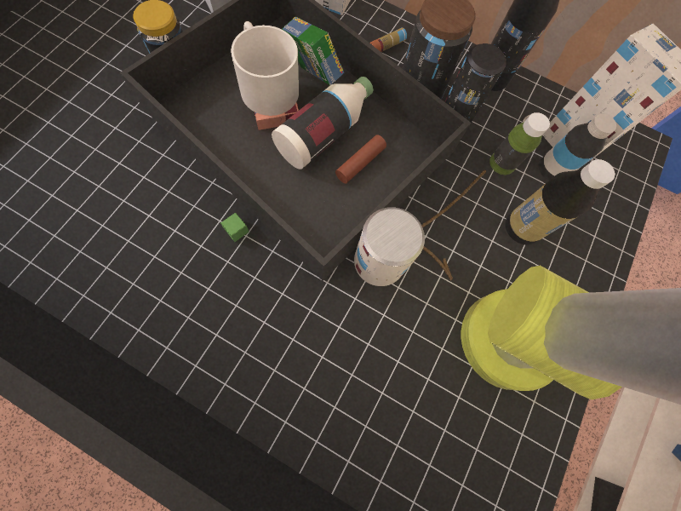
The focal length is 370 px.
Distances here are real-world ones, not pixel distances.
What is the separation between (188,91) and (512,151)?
51.3cm

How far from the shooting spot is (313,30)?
1.702 ft

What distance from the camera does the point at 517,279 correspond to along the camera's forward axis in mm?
440

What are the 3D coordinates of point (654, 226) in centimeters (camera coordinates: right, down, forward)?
(125.3, -11.7, 149.2)

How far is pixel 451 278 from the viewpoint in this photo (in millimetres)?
534

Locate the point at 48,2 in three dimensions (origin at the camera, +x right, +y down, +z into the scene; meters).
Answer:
(-0.507, -0.439, 0.647)

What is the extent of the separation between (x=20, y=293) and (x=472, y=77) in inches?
26.35

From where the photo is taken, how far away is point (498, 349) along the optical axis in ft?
1.537

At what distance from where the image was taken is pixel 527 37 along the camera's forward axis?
0.545 meters

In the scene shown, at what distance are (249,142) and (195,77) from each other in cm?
15.6

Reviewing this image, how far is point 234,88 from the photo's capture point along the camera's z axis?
0.613 meters

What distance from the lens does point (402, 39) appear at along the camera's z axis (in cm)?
65.5

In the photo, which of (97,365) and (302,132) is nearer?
(97,365)

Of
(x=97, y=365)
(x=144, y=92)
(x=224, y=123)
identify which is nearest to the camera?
(x=97, y=365)

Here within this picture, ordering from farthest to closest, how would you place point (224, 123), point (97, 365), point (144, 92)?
point (224, 123)
point (144, 92)
point (97, 365)

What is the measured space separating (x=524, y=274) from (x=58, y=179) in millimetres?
651

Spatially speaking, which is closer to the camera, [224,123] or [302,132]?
[302,132]

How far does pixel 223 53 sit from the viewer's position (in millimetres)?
626

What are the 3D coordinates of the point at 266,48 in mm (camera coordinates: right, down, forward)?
(-111, -308, 558)

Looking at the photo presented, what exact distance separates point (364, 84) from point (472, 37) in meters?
0.624

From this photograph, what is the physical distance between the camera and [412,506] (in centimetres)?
44.8

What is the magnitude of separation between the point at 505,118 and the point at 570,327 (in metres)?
0.437
